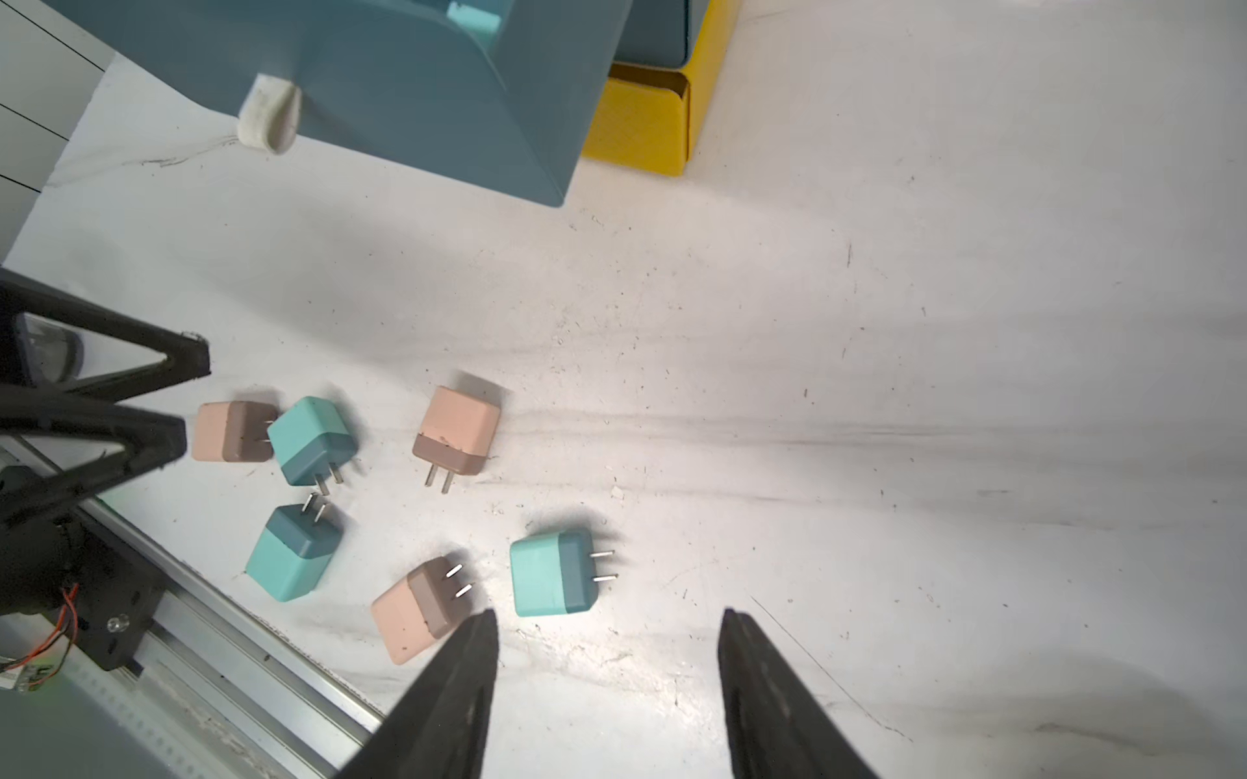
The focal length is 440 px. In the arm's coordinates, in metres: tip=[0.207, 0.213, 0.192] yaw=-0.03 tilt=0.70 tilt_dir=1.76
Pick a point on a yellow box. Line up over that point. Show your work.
Yellow box: pixel (651, 106)
Spot straight below the gripper: (663, 544)
Error right in the picture ≈ 0.002 m
Error up in the picture ≈ 0.229 m
Picture right, in the arm's axes = (cos(yaw), sin(yaw)) = (cos(-0.03), sin(-0.03)) = (1.000, -0.030)
Picture up, in the arm's axes = (-sin(yaw), cos(yaw)) = (0.030, 1.000)
Move = error right · picture right + error up · picture up = 0.002 · (1.000, -0.030) + 0.229 · (0.030, 1.000) = (0.009, 0.229) m
New position = tip + move = (0.207, 0.213) + (0.009, 0.229) = (0.216, 0.442) m
Distance to move = √(0.009² + 0.229²) = 0.229 m
Lined up before the move (within 0.02 m)? 0.229 ≥ 0.02, so no
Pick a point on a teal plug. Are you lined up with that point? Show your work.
Teal plug: pixel (556, 580)
Spot straight below the gripper: (663, 544)
Error right in the picture ≈ -0.060 m
Error up in the picture ≈ -0.016 m
Picture right, in the arm's axes = (cos(yaw), sin(yaw)) = (cos(-0.03), sin(-0.03)) = (1.000, -0.030)
Picture up, in the arm's axes = (-sin(yaw), cos(yaw)) = (0.030, 1.000)
Move = error right · picture right + error up · picture up = -0.060 · (1.000, -0.030) + (-0.016) · (0.030, 1.000) = (-0.060, -0.014) m
New position = tip + move = (0.207, 0.213) + (-0.060, -0.014) = (0.147, 0.199) m
Distance to move = √((-0.060)² + (-0.014)²) = 0.062 m
Lined up (within 0.02 m)? 0.062 ≥ 0.02, so no
